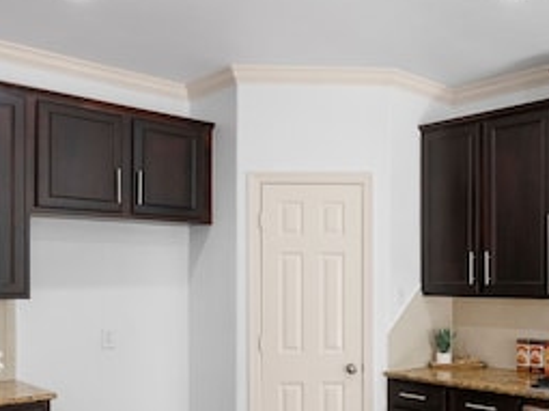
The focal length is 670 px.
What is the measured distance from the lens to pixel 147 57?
407 centimetres

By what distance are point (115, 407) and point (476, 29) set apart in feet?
9.87

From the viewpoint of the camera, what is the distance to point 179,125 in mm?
4265

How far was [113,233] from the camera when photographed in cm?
433

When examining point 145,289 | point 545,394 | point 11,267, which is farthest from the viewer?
point 145,289

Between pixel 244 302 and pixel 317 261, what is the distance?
490mm

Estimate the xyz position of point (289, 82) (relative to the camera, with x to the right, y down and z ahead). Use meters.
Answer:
(0.11, -0.71, 4.11)

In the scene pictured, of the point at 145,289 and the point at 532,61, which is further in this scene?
the point at 145,289

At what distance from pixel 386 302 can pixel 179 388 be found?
1493 millimetres

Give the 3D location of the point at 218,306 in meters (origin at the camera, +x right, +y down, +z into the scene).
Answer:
(-0.32, 0.63, 4.22)

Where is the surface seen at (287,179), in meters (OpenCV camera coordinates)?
(0.10, -0.14, 4.06)

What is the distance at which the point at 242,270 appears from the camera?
406 centimetres

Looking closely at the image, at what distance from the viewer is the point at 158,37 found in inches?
147

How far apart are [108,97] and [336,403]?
7.48 ft

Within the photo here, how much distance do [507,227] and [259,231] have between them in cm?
144

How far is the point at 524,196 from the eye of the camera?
356 centimetres

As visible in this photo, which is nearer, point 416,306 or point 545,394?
point 545,394

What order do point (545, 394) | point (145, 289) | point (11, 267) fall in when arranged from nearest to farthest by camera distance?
point (545, 394)
point (11, 267)
point (145, 289)

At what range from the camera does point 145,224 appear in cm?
444

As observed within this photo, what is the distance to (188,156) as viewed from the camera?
14.1 ft

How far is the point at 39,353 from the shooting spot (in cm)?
404

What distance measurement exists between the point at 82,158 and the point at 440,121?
2.05m

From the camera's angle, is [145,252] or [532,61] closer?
[532,61]
